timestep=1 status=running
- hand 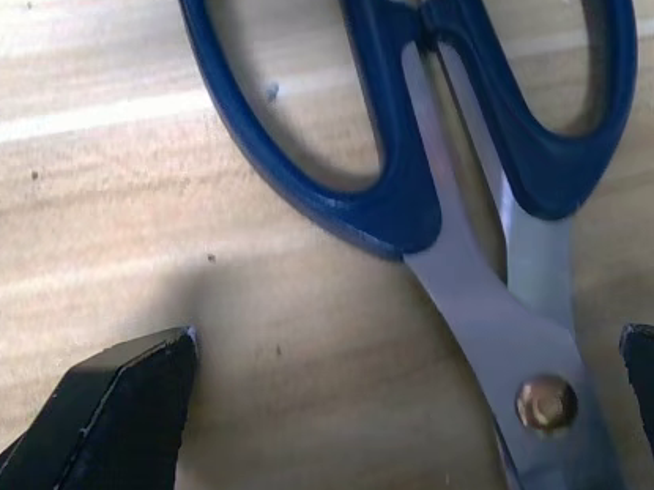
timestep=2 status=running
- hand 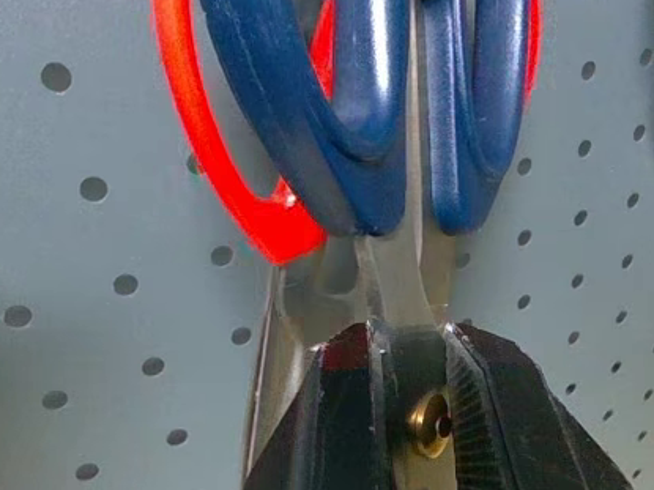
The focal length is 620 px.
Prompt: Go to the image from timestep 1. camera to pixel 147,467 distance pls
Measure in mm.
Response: 83

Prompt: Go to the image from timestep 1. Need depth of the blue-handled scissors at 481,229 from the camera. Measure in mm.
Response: 114

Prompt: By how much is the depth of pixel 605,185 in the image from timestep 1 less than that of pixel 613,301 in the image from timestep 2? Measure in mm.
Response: 129

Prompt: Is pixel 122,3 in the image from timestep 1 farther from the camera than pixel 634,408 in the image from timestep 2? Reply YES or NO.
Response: NO

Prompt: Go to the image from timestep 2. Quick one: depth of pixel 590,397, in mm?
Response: 266

